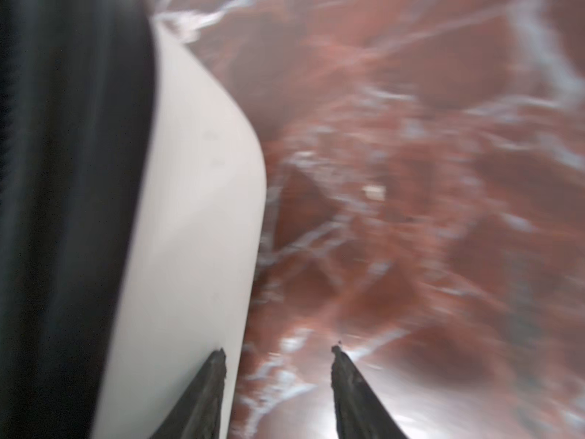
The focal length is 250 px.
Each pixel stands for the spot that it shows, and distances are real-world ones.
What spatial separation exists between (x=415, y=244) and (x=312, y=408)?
9.3 cm

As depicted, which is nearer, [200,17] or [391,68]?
[391,68]

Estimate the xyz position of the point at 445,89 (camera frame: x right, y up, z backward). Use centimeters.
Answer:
(6.5, 5.2, -11.2)

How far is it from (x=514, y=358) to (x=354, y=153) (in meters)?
0.099

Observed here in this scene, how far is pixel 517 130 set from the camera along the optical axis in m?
0.102

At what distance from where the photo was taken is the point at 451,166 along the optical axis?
0.110 metres

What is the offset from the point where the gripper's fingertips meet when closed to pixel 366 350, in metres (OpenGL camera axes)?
(0.043, -0.007, -0.026)

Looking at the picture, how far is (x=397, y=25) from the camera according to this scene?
12.0cm

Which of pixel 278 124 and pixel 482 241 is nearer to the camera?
pixel 482 241

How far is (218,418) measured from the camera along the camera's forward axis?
8.2 centimetres

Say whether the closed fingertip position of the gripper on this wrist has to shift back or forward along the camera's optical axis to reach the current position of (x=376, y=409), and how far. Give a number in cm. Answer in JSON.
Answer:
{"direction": "back", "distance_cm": 2.7}

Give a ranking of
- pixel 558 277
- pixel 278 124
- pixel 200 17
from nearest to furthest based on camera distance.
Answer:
pixel 558 277 → pixel 278 124 → pixel 200 17

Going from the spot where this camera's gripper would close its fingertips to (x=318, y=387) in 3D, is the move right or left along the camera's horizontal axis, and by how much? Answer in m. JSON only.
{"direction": "right", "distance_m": 0.021}

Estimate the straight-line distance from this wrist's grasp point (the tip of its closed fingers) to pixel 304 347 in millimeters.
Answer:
42

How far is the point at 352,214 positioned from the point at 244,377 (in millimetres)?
108

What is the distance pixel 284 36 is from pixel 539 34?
110 mm

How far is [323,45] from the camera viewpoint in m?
0.133

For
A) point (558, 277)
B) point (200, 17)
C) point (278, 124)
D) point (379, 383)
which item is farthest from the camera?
point (200, 17)

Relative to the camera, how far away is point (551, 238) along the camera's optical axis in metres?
0.098

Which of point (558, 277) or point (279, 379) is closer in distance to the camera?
point (558, 277)

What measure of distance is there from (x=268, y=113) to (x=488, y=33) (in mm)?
101

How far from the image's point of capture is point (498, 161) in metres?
0.104

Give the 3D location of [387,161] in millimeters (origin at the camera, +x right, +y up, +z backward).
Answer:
(43, 25, -119)

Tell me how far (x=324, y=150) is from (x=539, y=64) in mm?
84

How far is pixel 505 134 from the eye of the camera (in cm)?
10.4

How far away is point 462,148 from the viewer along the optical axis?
10.9 centimetres

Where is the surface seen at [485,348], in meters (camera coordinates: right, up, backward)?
(0.076, -0.048, -0.104)
